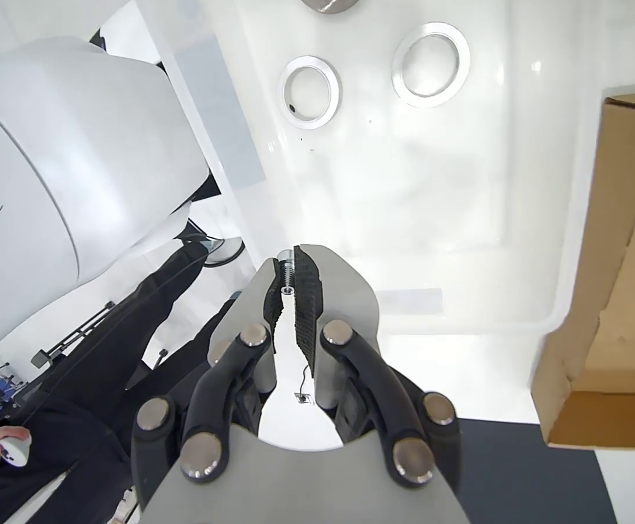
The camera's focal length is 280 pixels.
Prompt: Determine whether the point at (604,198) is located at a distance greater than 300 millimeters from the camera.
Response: nope

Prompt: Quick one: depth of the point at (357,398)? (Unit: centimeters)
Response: 7.7 centimeters

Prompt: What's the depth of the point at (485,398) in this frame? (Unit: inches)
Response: 14.2 inches

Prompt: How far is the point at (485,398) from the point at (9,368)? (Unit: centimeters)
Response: 462.6 centimeters

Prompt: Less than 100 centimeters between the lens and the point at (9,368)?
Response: nope

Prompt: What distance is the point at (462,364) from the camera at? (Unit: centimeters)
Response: 34.1 centimeters

